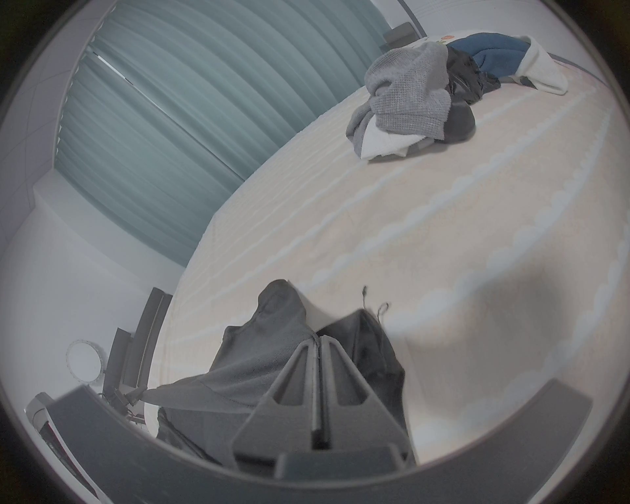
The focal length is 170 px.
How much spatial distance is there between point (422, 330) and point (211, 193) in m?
1.787

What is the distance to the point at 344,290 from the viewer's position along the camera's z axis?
151 mm

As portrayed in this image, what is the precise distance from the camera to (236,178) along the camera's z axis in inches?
52.65

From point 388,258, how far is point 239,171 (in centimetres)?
152.1

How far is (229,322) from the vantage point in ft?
0.803

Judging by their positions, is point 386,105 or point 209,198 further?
point 209,198

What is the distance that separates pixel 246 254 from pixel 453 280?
34.0 cm

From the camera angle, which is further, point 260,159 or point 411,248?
point 260,159

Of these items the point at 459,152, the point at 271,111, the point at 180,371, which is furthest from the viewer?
the point at 271,111

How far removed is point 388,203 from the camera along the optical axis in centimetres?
17.1

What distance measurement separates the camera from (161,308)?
5.132 ft

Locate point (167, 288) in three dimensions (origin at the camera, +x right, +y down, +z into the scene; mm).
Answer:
(-1925, 482, 1765)

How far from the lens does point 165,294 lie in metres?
1.689

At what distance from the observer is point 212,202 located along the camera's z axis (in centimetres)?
147.3

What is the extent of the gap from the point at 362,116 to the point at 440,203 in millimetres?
235

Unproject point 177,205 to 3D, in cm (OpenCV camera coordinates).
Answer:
(-142.6, -47.9, 143.5)

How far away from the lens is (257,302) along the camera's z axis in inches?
8.88

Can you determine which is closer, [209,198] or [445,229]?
[445,229]

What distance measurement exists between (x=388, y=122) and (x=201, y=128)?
1524 mm

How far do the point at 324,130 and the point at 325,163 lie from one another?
31.3cm

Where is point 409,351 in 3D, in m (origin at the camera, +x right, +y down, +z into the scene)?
(0.063, 0.066, 0.094)

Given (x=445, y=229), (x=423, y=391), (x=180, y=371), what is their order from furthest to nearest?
(x=180, y=371), (x=445, y=229), (x=423, y=391)

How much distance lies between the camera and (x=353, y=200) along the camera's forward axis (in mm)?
212
